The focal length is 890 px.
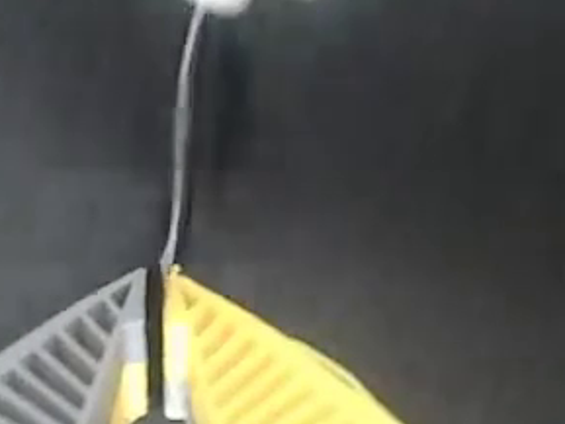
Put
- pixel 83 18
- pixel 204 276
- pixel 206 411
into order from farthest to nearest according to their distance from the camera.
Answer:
pixel 204 276 → pixel 83 18 → pixel 206 411

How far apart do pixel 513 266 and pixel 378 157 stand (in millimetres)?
30

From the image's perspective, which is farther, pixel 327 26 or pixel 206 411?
pixel 327 26

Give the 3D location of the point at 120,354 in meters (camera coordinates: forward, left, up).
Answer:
(0.112, 0.020, -0.018)

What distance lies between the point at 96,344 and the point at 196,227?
0.03 meters

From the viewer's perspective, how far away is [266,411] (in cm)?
10.0

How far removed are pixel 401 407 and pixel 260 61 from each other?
0.07m

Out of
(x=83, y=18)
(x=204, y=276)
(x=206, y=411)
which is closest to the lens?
(x=206, y=411)

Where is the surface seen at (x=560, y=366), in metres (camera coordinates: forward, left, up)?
(0.156, -0.046, -0.026)

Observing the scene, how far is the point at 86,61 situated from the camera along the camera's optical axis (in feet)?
0.41

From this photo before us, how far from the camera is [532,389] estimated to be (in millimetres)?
158

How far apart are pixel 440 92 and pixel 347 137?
0.01 meters

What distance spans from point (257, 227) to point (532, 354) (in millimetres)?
52

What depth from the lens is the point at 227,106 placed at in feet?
0.42

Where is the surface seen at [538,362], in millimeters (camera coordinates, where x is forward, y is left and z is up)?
(155, -42, -25)

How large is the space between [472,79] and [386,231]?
2.7 centimetres

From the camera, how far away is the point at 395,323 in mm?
150

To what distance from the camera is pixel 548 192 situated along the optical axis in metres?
0.14

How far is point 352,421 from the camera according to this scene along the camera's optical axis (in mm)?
97

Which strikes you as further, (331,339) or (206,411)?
(331,339)

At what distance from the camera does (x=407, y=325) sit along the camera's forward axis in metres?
0.15

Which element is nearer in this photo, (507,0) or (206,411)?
(206,411)

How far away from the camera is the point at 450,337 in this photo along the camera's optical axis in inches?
5.97
